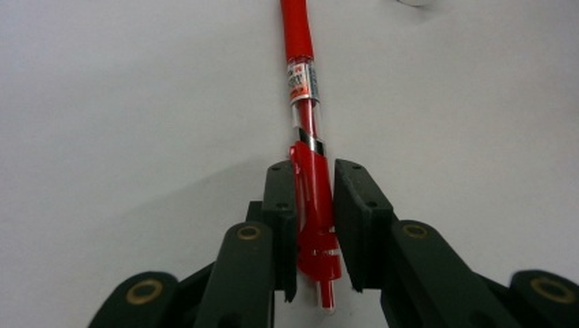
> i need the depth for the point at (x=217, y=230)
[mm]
107 mm.
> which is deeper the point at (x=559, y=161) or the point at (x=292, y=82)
The point at (x=559, y=161).
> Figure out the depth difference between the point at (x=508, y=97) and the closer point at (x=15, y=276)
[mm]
51 mm.
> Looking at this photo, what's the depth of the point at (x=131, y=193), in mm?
106 mm.
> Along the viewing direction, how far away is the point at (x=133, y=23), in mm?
125 mm.
